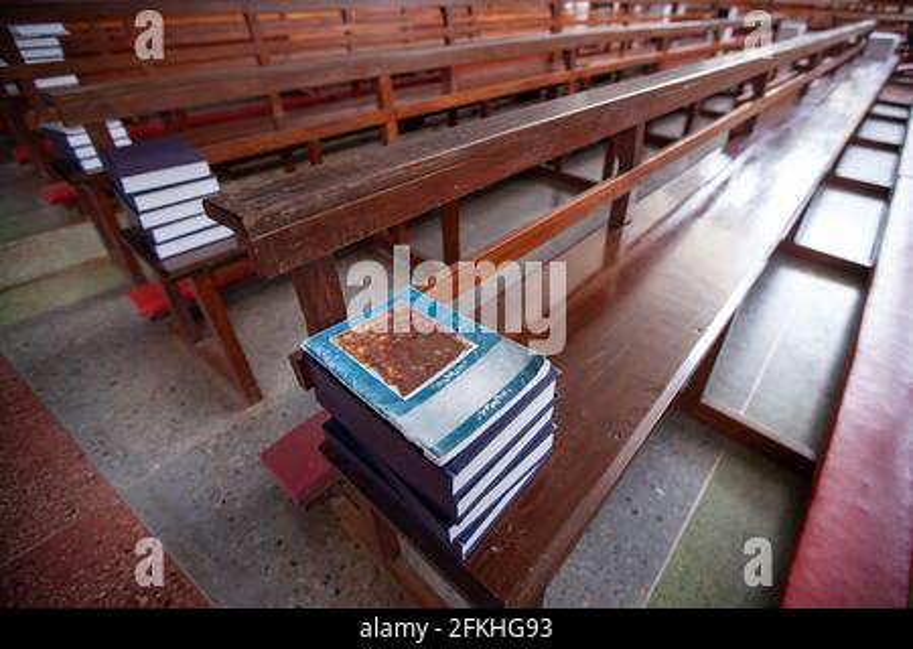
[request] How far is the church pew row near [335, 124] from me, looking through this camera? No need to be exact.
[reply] 7 ft
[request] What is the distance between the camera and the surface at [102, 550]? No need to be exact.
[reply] 4 ft
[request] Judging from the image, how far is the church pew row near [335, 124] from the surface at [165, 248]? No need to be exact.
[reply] 3 ft
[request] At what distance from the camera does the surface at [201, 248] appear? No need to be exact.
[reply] 5 ft
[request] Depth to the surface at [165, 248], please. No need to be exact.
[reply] 5 ft
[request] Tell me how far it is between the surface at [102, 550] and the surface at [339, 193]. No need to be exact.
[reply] 4 ft
